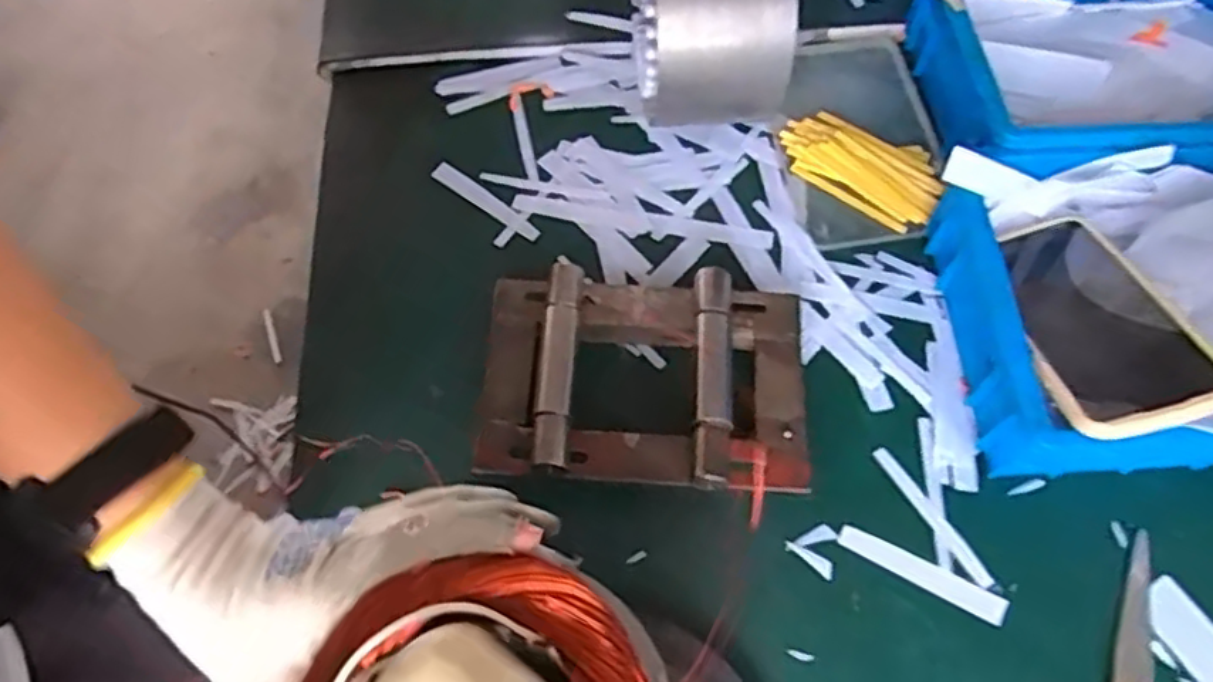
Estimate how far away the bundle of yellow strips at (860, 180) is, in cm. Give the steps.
Endpoints: (783, 127), (937, 203)
Real size: about 12.6 cm
Size in pixels = sqrt((937 - 783)^2 + (203 - 127)^2) = 172 px
Focal length: about 840 px
Depth = focal length * real size / size in pixels = 840 * 12.6 / 172 = 61.5 cm
